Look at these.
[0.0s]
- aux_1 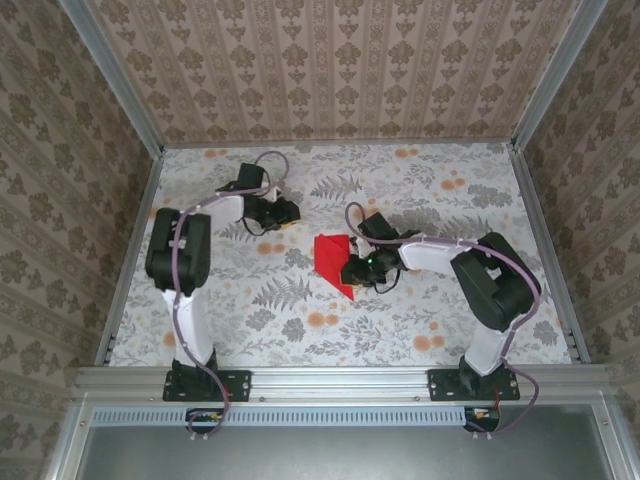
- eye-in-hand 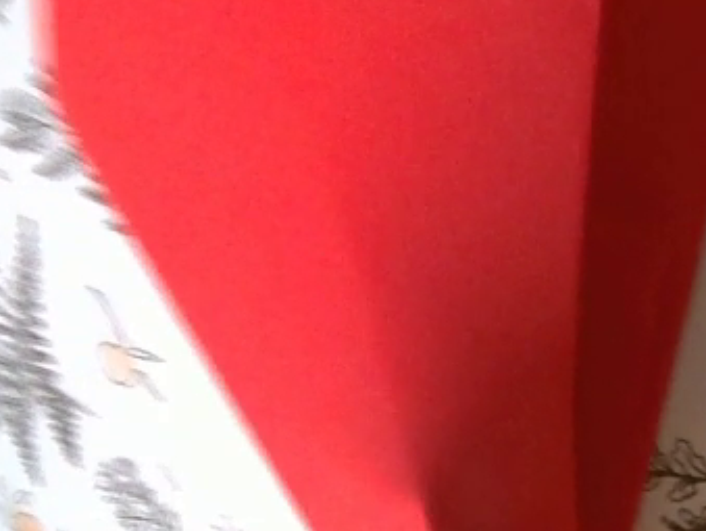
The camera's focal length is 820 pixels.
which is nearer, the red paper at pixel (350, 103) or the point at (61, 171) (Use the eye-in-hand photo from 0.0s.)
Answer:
The red paper at pixel (350, 103).
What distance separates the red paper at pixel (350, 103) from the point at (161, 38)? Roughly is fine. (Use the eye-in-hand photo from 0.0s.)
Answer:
3 centimetres.
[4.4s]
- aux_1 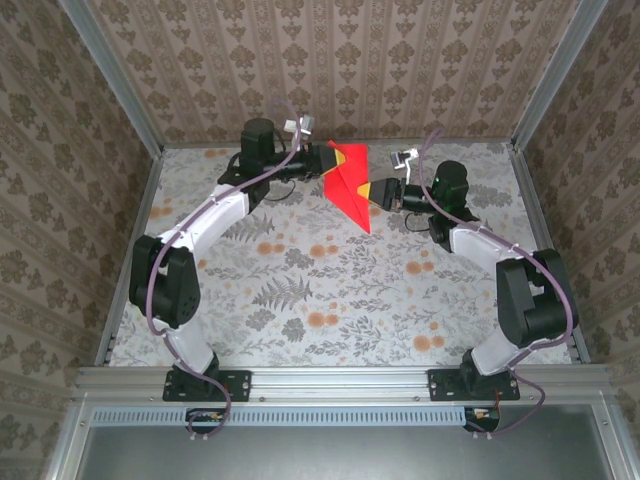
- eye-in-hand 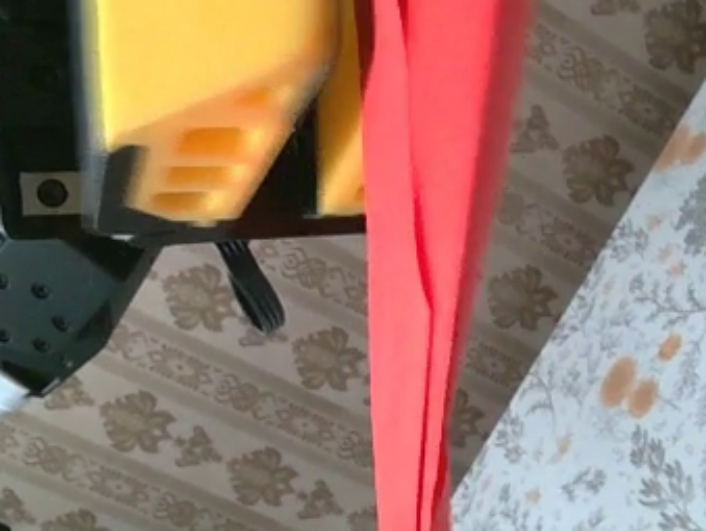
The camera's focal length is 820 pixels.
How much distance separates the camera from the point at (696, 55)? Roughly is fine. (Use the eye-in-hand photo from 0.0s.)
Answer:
7 centimetres.
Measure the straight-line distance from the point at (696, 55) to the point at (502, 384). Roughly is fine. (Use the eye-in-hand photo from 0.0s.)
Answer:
4 centimetres.
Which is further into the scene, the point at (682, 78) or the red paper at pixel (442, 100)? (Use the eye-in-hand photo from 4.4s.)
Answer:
The point at (682, 78).
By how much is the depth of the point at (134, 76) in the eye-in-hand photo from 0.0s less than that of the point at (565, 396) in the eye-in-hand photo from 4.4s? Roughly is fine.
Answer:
53 centimetres.
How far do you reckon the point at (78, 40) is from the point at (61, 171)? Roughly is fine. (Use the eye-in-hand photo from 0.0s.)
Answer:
2 centimetres.
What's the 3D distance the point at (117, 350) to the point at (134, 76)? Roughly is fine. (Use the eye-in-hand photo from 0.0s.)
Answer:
5 centimetres.
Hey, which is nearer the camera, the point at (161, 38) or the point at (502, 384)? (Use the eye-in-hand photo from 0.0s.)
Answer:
The point at (502, 384).
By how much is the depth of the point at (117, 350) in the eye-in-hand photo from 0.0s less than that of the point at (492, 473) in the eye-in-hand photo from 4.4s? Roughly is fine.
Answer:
57 centimetres.
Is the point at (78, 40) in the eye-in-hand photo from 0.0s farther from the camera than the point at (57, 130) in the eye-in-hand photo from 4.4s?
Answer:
No.
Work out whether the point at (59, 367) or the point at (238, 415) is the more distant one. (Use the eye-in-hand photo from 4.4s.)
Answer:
The point at (238, 415).
